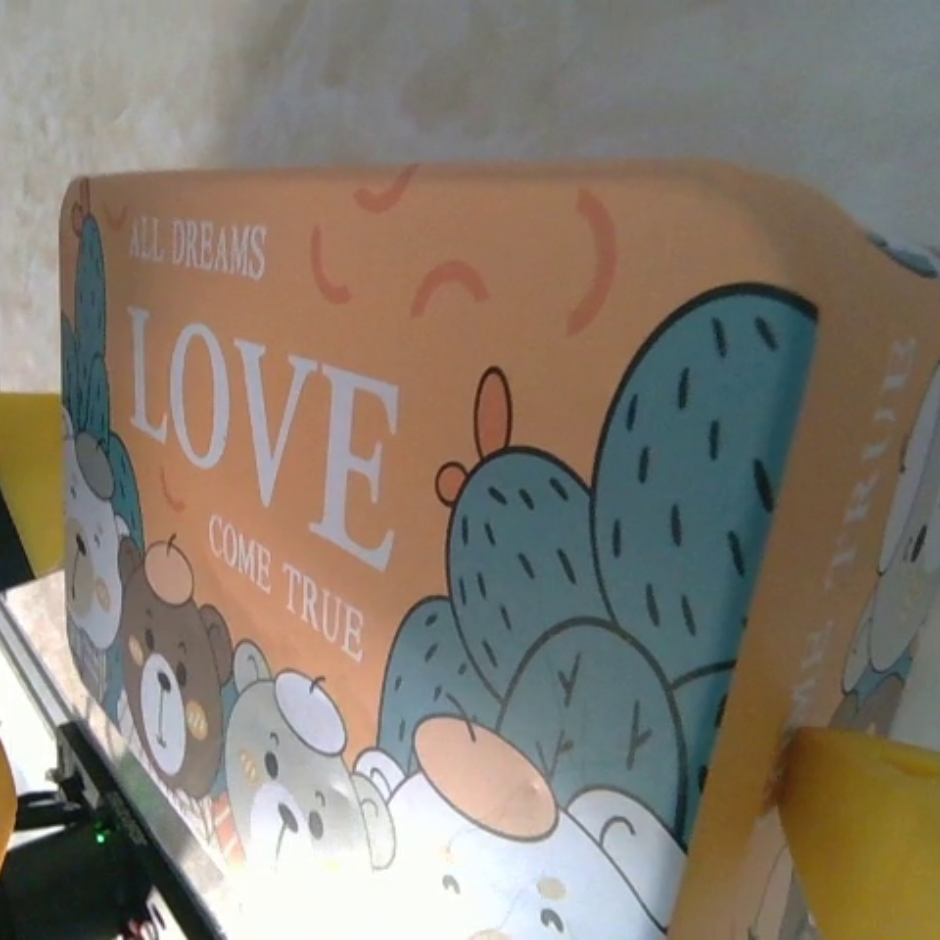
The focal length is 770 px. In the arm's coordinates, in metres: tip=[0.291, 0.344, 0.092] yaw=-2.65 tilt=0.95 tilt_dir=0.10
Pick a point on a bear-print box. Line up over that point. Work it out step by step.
Bear-print box: at (502, 494)
Where the gripper would land: (419, 759)
Gap right in the image: about 0.013 m
Gap up in the image: about 0.035 m
Image right, in the arm's axes = (cos(yaw), sin(yaw)) = (cos(-2.65), sin(-2.65)) = (-0.882, -0.472)
Image up, in the arm's axes = (-sin(yaw), cos(yaw)) = (0.472, -0.882)
Move = gap right * image right + gap up * image up = 0.013 * (-0.882, -0.472) + 0.035 * (0.472, -0.882) = (0.005, -0.037) m
New position = tip + move = (0.291, 0.344) + (0.005, -0.037) = (0.296, 0.307) m
Distance to move = sqrt(0.005^2 + (-0.037)^2) = 0.037 m
Lined up already (within 0.02 m)? 0.037 >= 0.02, so no
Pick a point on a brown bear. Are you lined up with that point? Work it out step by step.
Brown bear: at (177, 637)
Where the gripper would land: (419, 759)
Gap right in the image: about -0.069 m
Gap up in the image: about -0.002 m
Image right, in the arm's axes = (cos(yaw), sin(yaw)) = (cos(-2.65), sin(-2.65)) = (-0.882, -0.472)
Image up, in the arm's axes = (-sin(yaw), cos(yaw)) = (0.472, -0.882)
Move = gap right * image right + gap up * image up = -0.069 * (-0.882, -0.472) + (-0.002) * (0.472, -0.882) = (0.060, 0.034) m
New position = tip + move = (0.291, 0.344) + (0.060, 0.034) = (0.351, 0.378) m
Distance to move = sqrt(0.060^2 + 0.034^2) = 0.069 m
Lined up (within 0.02 m)? 0.069 >= 0.02, so no
